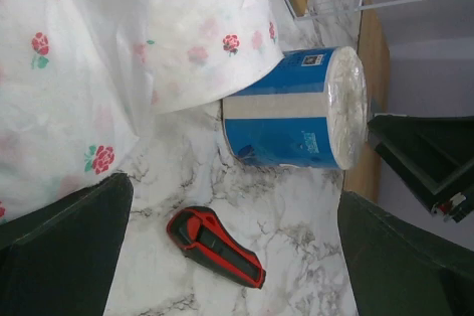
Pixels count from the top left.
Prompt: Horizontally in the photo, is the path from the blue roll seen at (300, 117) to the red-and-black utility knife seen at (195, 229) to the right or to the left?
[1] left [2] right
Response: [1]

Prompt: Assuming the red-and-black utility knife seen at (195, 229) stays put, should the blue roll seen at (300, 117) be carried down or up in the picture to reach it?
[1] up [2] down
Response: [2]

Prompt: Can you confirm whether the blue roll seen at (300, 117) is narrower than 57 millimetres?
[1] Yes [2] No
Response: [2]

